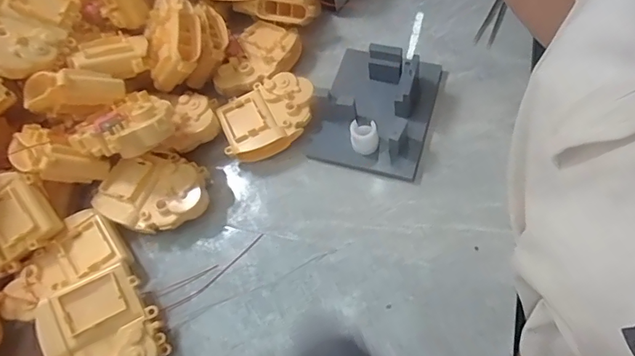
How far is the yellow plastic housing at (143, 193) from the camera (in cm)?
41.8
